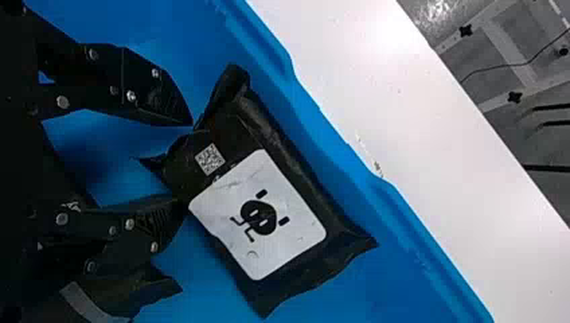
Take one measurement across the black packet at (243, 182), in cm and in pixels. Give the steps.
Real size ~ 12.2 cm
Edges: (197, 122), (321, 283)
Apparent size = sqrt((321 - 197)**2 + (283 - 122)**2) = 203 px
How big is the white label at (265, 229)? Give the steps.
Real size ~ 6.4 cm
Edges: (223, 175), (290, 261)
Apparent size = sqrt((290 - 223)**2 + (261 - 175)**2) = 109 px
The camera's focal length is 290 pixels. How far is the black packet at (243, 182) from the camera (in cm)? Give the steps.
Distance = focal length * real size / apparent size = 290 * 12.2 / 203 = 17.4 cm
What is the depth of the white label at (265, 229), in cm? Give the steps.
Distance = focal length * real size / apparent size = 290 * 6.4 / 109 = 17.0 cm
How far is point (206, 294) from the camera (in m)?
0.191
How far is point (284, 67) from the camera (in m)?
0.160
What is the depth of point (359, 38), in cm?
26.9
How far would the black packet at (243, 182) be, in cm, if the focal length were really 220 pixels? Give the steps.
Distance = focal length * real size / apparent size = 220 * 12.2 / 203 = 13.2 cm
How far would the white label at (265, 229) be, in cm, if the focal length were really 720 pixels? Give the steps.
Distance = focal length * real size / apparent size = 720 * 6.4 / 109 = 42.3 cm
